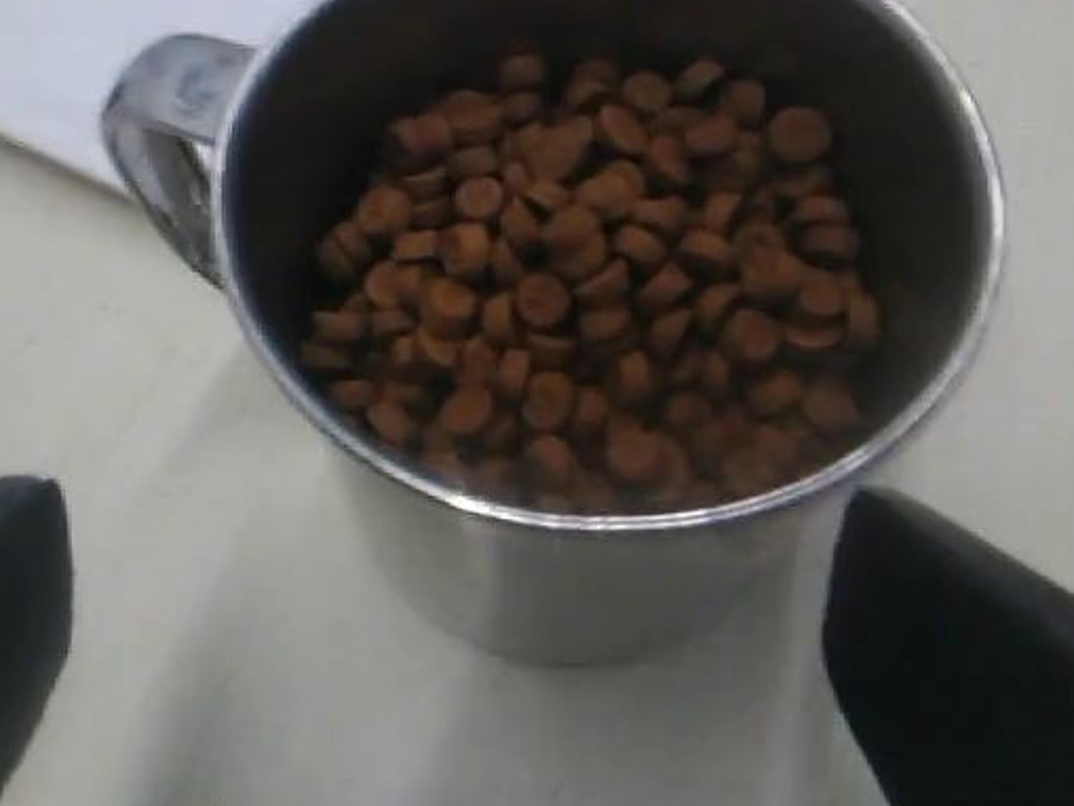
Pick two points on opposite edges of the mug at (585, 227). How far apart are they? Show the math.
Real span ≈ 8.5 cm
Opposite edges: (304, 416), (906, 13)
Apparent span = √((906 − 304)² + (416 − 13)²) = 724 px
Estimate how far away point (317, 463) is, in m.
0.182
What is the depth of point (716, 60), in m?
0.152
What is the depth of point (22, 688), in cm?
11.4
